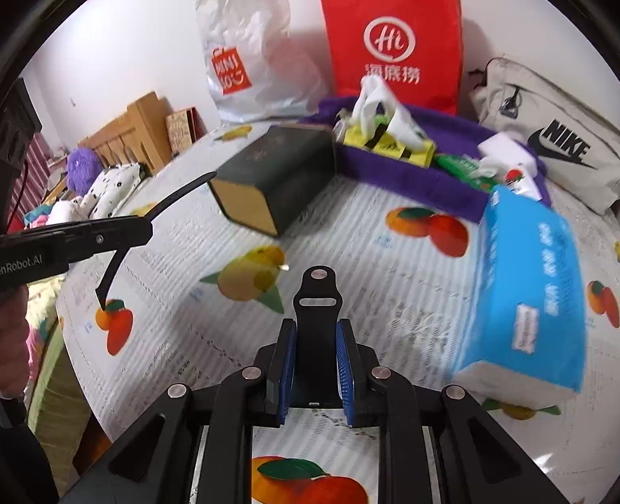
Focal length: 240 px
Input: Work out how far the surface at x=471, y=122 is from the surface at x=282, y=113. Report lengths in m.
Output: 0.338
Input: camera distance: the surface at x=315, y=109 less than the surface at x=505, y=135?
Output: No
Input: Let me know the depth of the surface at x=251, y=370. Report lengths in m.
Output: 0.077
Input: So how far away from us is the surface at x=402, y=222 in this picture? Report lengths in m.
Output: 0.219
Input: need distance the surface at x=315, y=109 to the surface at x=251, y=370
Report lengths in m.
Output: 0.468
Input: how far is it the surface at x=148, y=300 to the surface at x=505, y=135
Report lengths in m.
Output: 0.475
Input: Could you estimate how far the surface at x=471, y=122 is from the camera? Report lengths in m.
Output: 0.286
